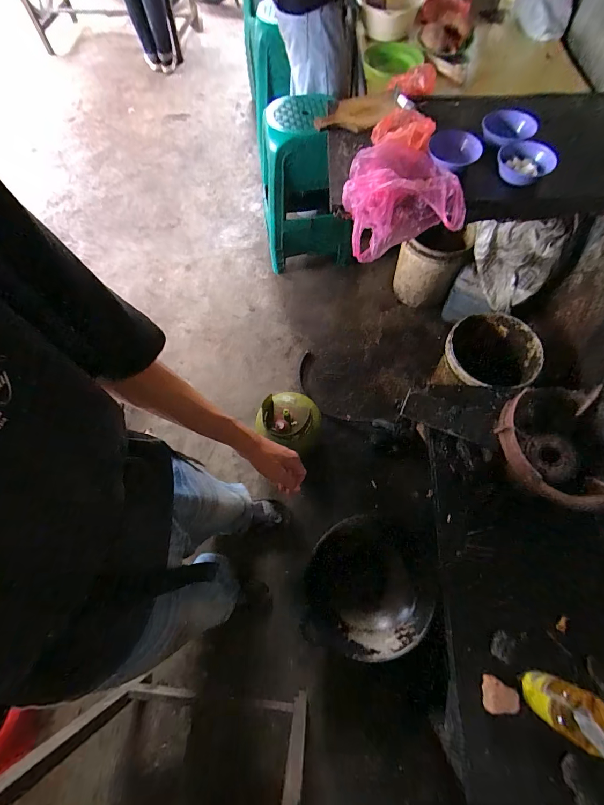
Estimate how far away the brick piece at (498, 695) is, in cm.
72.7
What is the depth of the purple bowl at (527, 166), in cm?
99.0
